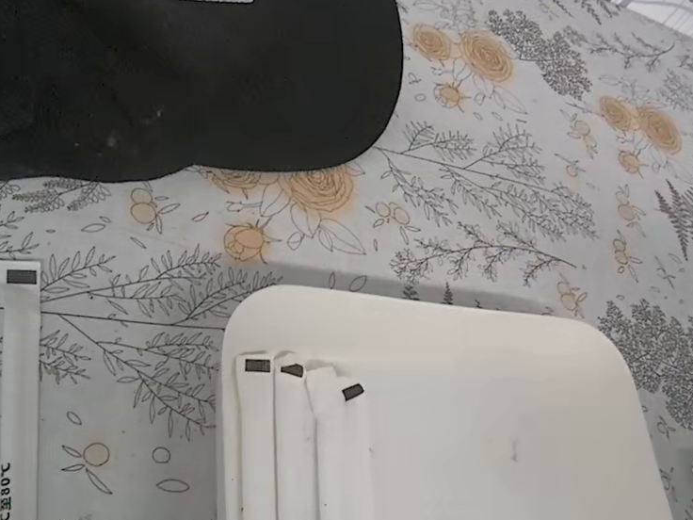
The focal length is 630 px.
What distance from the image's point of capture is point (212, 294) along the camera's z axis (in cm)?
25.8

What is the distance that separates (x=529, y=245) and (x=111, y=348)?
0.749ft

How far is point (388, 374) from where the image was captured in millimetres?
267

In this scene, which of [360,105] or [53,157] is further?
[360,105]

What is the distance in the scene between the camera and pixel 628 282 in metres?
0.380

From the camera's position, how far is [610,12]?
51.8 centimetres

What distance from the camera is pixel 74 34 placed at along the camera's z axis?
23.7 centimetres

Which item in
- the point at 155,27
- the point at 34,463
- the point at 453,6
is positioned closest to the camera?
the point at 34,463

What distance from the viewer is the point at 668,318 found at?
0.379m

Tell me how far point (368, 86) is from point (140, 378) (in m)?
0.180

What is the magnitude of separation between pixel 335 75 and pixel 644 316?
21.5cm

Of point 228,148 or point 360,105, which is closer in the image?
point 228,148

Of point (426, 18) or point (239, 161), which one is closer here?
point (239, 161)

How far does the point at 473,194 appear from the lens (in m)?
0.355

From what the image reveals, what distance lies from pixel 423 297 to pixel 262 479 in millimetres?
121

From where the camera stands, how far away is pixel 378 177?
1.082 feet

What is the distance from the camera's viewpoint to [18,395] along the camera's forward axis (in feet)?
0.677

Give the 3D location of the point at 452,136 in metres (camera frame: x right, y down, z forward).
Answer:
(0.059, -0.064, 0.370)

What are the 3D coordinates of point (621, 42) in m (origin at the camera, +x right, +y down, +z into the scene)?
(0.204, -0.150, 0.503)

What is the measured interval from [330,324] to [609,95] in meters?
0.312

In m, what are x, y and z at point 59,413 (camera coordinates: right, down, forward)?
(-0.100, 0.050, 0.212)

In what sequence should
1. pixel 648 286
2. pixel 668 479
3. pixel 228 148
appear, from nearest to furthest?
pixel 228 148 → pixel 668 479 → pixel 648 286

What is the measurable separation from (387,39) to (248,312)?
17.6 cm
